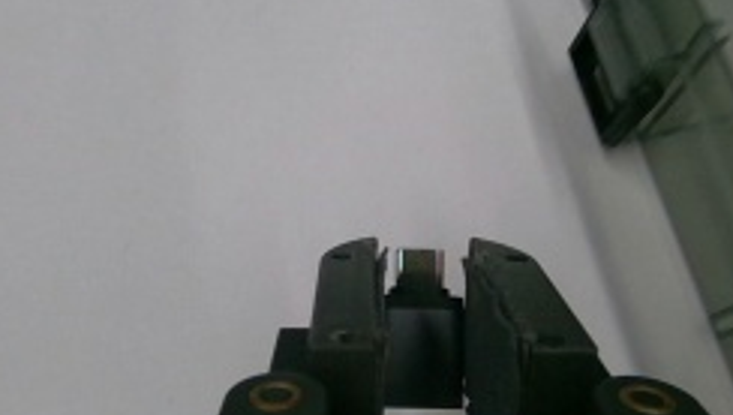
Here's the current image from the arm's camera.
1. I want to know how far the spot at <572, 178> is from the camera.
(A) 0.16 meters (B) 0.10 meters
(A) 0.16 meters
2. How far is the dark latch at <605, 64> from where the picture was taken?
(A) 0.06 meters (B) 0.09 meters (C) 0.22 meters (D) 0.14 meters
(D) 0.14 meters
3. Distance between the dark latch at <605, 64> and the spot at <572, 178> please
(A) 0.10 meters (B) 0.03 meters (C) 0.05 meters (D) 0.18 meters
(B) 0.03 meters
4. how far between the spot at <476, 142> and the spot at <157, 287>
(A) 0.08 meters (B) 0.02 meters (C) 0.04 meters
(A) 0.08 meters
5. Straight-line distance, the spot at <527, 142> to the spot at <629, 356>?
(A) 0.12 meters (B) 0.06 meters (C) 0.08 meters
(B) 0.06 meters
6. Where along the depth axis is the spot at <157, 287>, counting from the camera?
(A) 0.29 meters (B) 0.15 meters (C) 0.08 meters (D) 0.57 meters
(B) 0.15 meters
